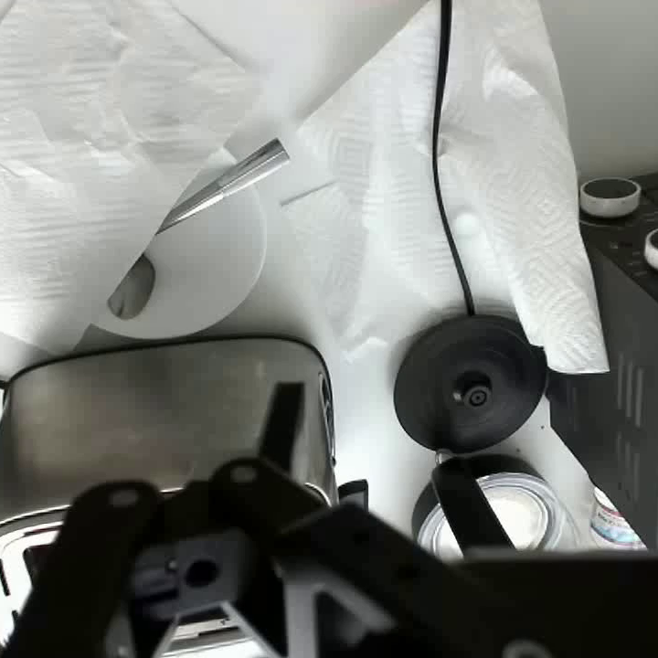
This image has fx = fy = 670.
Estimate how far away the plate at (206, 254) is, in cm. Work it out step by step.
Real size ≈ 8.1 cm
Edges: (161, 234), (212, 325)
Apparent size = √((212 − 161)² + (325 − 234)²) = 104 px
Depth = focal length × real size ÷ apparent size = 670 × 8.1 ÷ 104 = 52.2 cm
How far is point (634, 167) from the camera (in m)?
0.56
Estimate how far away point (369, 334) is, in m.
0.58
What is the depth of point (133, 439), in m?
0.44
